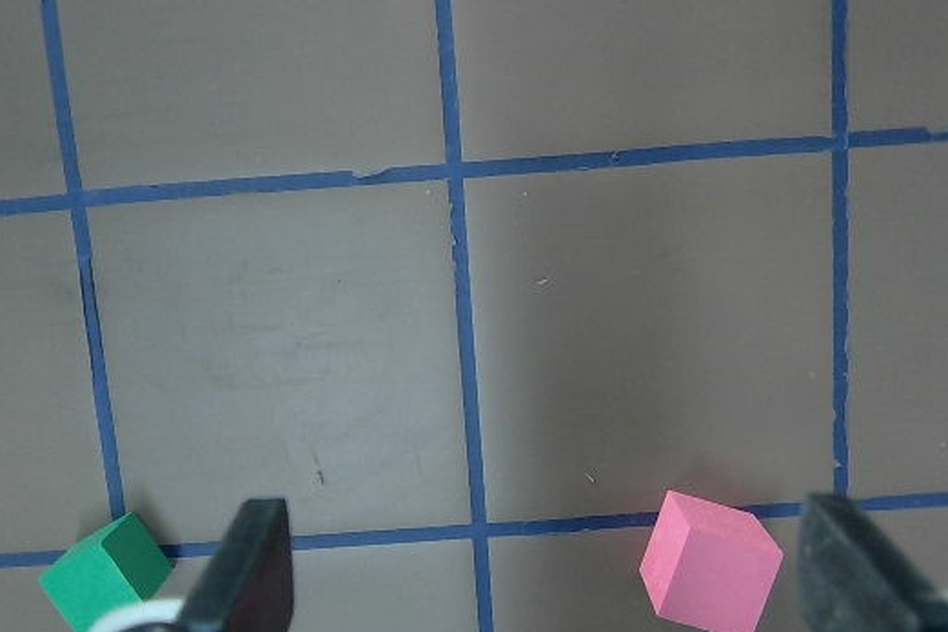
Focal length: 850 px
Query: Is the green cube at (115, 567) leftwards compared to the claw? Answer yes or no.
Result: yes
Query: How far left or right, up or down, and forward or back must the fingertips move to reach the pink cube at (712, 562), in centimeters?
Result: 11.5 cm right, 17.7 cm down and 30.9 cm forward in the hand's frame.
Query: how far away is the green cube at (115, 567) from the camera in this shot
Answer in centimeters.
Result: Depth: 51.7 cm.
